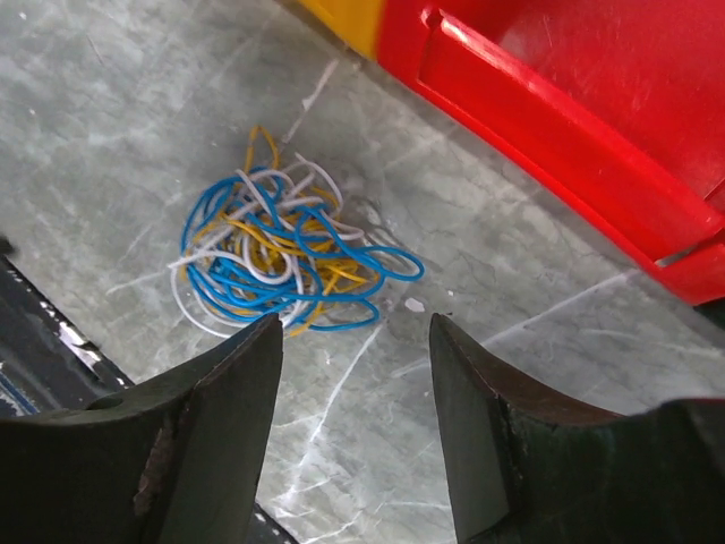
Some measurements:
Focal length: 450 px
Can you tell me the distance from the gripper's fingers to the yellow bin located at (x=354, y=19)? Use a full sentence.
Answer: The Euclidean distance from the gripper fingertips to the yellow bin is 9.5 cm.
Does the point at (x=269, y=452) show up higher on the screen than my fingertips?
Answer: No.
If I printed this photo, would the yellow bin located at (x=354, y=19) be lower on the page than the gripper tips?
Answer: No.
